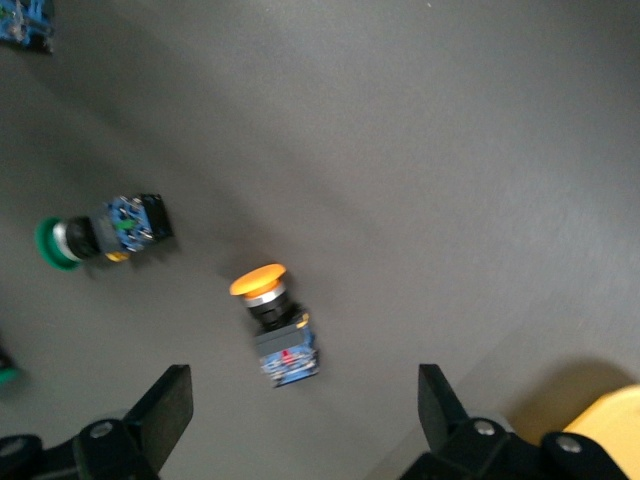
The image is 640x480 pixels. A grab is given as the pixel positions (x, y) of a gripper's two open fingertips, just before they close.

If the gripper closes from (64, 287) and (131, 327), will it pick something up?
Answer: No

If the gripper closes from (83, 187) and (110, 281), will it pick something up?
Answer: Yes

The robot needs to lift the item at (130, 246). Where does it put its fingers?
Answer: [[102, 193], [128, 271]]

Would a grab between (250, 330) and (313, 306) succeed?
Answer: Yes

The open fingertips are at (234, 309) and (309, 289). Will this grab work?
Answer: Yes

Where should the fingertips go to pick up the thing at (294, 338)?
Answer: [[245, 330], [320, 306]]

